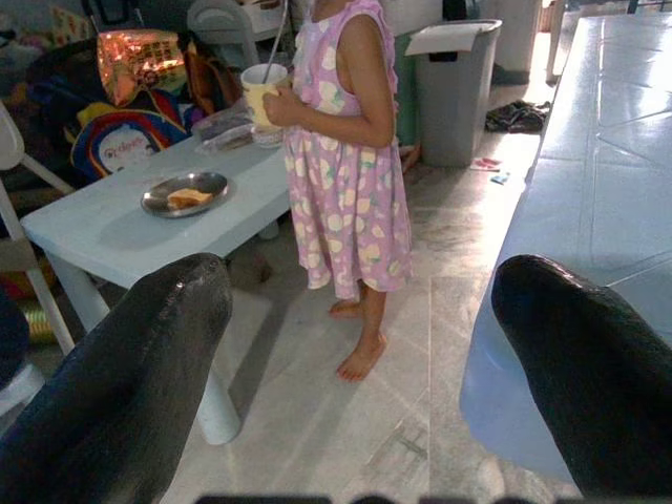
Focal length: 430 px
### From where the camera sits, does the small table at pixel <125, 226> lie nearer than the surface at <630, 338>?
no

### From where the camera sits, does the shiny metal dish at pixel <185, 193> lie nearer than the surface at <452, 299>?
yes

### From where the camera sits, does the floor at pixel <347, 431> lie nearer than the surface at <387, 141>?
no

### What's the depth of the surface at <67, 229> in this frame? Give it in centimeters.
89.1 centimeters

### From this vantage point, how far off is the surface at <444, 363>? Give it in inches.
41.7 inches

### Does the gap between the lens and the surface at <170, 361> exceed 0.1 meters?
no

